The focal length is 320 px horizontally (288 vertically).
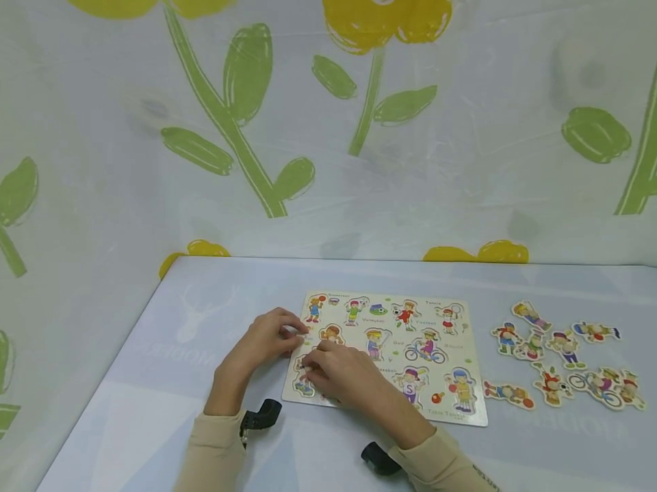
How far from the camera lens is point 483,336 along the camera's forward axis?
539 mm

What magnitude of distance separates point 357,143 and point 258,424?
1.558 feet

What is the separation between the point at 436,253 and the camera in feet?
2.158

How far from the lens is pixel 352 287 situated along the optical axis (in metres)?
0.629

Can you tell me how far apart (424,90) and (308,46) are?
16.8cm

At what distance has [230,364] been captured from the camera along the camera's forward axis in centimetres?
44.2

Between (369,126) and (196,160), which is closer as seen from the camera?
(369,126)

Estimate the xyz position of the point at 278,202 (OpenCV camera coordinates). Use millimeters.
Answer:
(-94, -92, 601)

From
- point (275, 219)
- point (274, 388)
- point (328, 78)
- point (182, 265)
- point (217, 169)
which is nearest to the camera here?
point (328, 78)

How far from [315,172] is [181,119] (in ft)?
0.752

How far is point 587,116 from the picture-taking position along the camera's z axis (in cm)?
45.7

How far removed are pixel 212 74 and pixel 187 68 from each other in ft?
0.118

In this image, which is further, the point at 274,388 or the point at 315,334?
the point at 315,334

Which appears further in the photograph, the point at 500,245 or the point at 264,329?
the point at 500,245

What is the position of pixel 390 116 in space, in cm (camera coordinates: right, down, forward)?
(9.2, -21.2, 47.2)

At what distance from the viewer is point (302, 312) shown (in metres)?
0.600

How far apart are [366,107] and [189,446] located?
552mm

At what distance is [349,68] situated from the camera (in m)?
0.430

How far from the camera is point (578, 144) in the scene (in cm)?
48.4

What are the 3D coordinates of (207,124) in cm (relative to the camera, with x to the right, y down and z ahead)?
(-19.1, -21.3, 50.1)

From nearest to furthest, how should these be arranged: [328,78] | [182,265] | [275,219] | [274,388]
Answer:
[328,78]
[274,388]
[275,219]
[182,265]

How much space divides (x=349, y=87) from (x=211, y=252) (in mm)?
473

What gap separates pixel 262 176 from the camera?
1.850 ft
